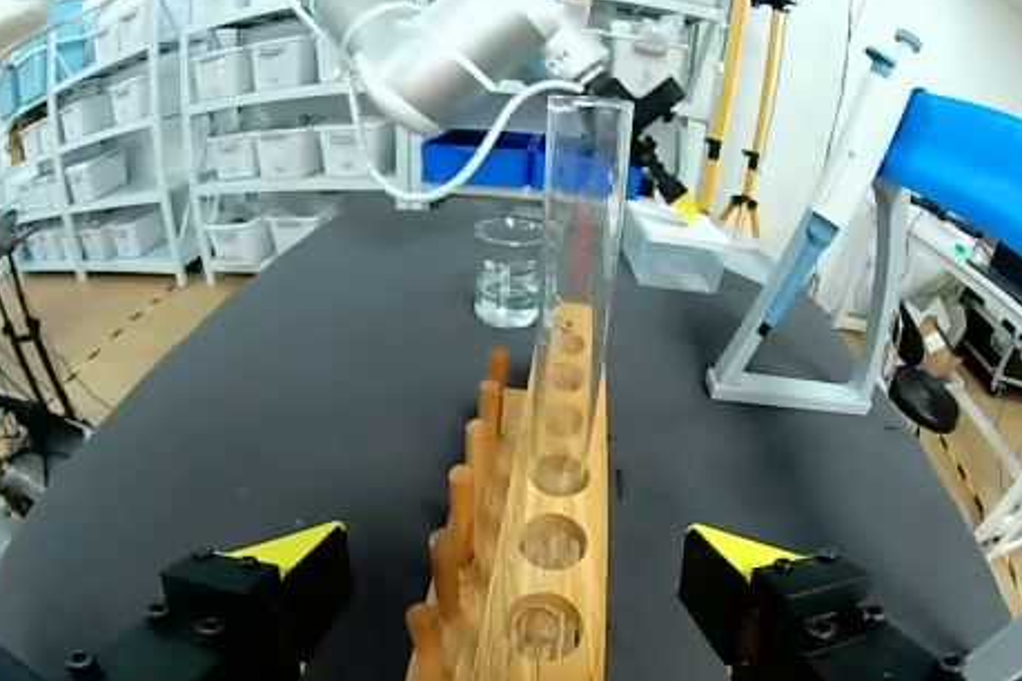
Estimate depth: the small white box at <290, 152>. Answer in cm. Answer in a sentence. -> Seen from the camera, the small white box at <290, 152> lies at a depth of 169.4 cm.
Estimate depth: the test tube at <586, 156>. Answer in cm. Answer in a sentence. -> Seen from the camera, the test tube at <586, 156> lies at a depth of 9.9 cm.
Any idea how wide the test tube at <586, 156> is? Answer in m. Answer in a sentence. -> The estimated width of the test tube at <586, 156> is 0.018 m.
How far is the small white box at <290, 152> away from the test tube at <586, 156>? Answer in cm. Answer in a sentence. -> The segment joining the small white box at <290, 152> and the test tube at <586, 156> has a length of 207.0 cm.
